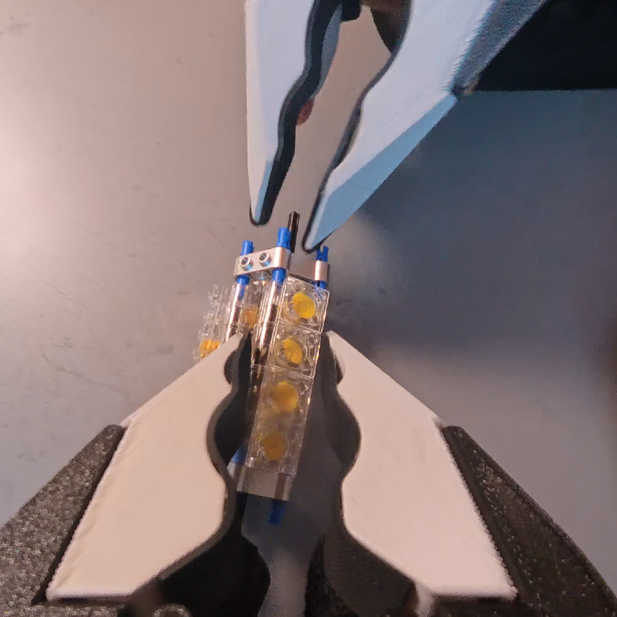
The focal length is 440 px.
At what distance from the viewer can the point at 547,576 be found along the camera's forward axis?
0.199ft

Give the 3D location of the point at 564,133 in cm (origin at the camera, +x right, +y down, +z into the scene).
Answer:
(13.8, -8.9, 26.3)

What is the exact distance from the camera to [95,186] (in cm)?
19.8

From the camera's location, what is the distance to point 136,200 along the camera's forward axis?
199mm

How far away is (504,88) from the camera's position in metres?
0.265

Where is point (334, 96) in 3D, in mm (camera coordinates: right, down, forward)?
(12, -101, 243)

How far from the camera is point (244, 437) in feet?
0.419

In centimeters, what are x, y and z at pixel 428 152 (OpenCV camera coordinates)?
(6.0, -7.4, 24.1)

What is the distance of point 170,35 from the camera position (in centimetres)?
23.8

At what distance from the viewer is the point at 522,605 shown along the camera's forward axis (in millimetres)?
57

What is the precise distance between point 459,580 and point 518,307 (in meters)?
0.177

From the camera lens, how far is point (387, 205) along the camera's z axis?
0.732 ft

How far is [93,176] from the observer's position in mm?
200
